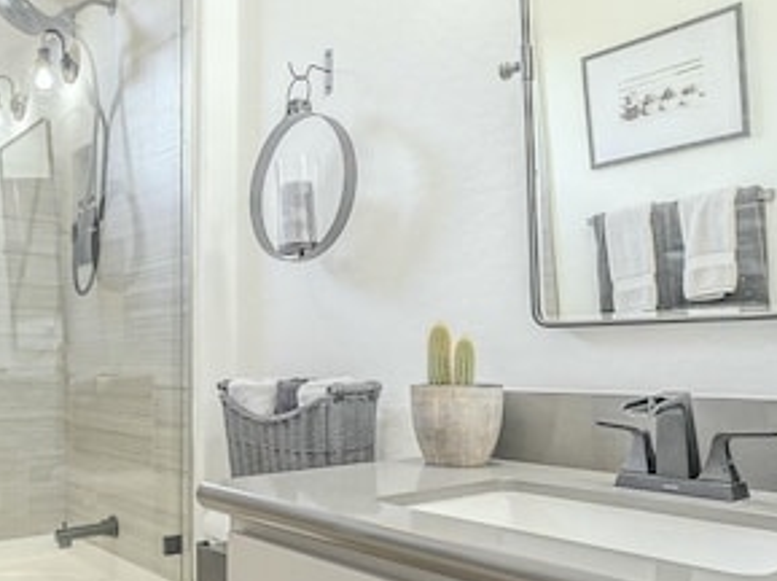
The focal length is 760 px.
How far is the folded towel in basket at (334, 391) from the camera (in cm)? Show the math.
Edge pixels: (295, 395), (374, 388)
Physical size ≈ 15.7 cm
Size in the image = √((374 − 295)² + (395 − 388)²) = 79 px
Distance from the camera = focal length × physical size / size in the image = 760 × 15.7 / 79 = 151.0 cm
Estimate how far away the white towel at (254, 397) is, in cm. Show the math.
Edge pixels: (225, 385), (277, 385)
Physical size ≈ 11.2 cm
Size in the image = 277 − 225 = 52 px
Distance from the camera = focal length × physical size / size in the image = 760 × 11.2 / 52 = 163.7 cm
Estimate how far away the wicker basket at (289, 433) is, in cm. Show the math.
Edge pixels: (223, 426), (377, 419)
Physical size ≈ 30.7 cm
Size in the image = √((377 − 223)² + (426 − 419)²) = 154 px
Distance from the camera = focal length × physical size / size in the image = 760 × 30.7 / 154 = 151.5 cm
